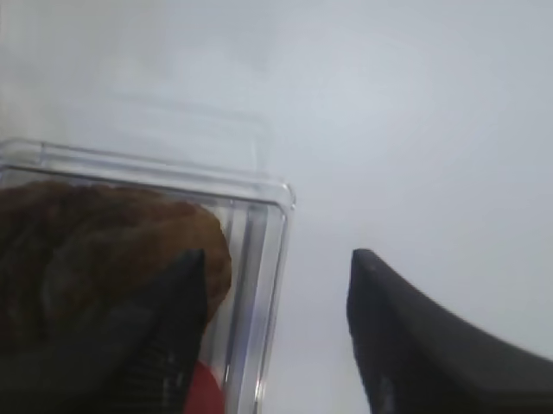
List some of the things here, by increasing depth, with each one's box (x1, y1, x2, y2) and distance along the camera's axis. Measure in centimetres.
1. red object: [184, 362, 225, 414], 23.3 cm
2. clear plastic container: [0, 140, 295, 414], 23.7 cm

